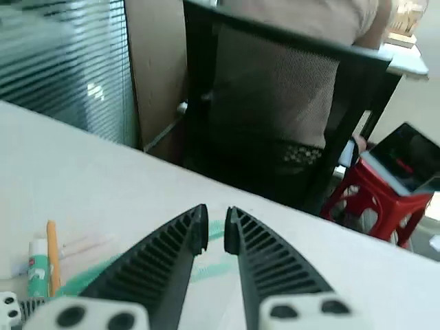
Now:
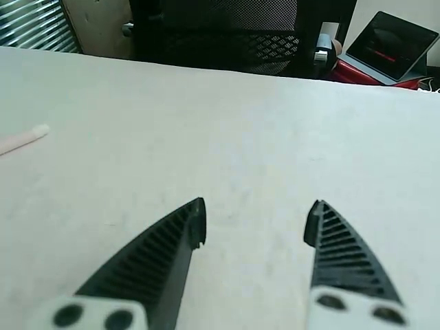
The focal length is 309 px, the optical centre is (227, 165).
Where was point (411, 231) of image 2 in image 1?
out of view
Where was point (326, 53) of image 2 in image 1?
[344, 171]
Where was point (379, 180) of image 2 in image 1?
out of view
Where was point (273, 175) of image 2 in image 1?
hidden
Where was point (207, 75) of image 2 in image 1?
[239, 197]
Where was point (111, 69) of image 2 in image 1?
[164, 177]
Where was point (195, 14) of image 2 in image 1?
[239, 113]
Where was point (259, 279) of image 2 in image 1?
out of view
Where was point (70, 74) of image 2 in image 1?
[133, 177]
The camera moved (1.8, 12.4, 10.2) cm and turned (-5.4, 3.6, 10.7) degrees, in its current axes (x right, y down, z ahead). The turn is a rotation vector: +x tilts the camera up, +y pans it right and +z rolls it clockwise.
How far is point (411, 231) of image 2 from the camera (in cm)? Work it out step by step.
Same point in image 1: out of view, so can't triangulate
Depth by eye ≈ 25.2 cm
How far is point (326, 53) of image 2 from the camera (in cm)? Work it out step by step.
Same point in image 1: (344, 171)
Lens distortion: small
With the camera's turn undone = (344, 171) rotated by (5.4, -3.6, -10.7) degrees = (319, 122)
Parallax in y = 122 − 53 = 69 px
Pixels from centre = 122 − 165 = -43 px
Depth = (focal length × move down − pixels from centre × move ahead) ÷ parallax = (309 × 12.4 − (-43) × 10.2) ÷ 69 = (3831.6 − (-438.6)) ÷ 69 = 4270.2 ÷ 69 = 61.9 cm
